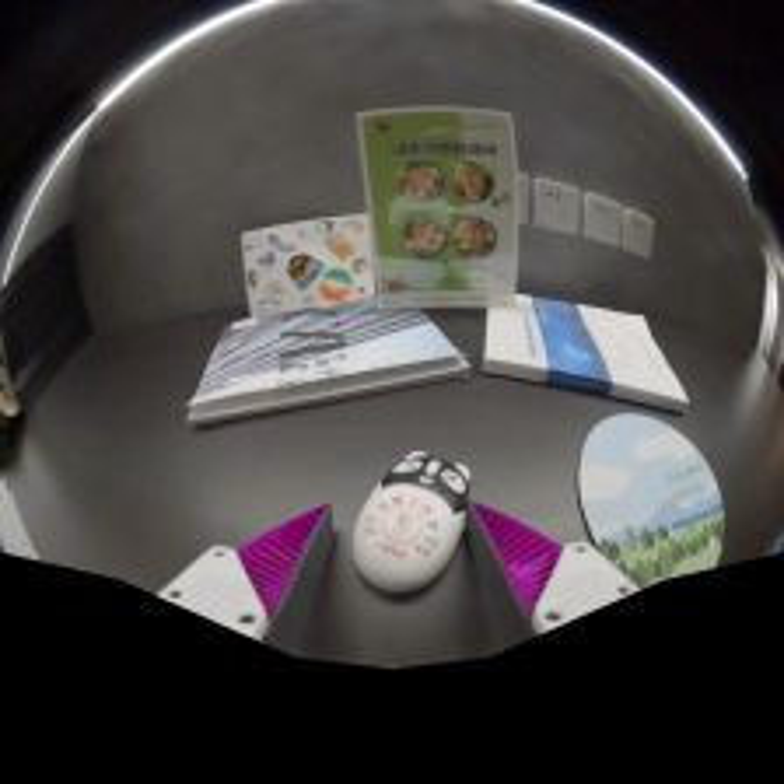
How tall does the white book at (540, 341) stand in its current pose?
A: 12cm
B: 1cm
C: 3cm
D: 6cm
C: 3cm
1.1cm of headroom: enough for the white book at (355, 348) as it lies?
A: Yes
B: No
B: No
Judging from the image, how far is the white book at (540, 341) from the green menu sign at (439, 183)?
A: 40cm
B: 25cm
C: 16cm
B: 25cm
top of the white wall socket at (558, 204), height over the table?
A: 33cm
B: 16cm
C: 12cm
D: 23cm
D: 23cm
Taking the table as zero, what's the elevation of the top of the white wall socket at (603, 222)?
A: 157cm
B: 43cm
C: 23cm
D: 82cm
C: 23cm
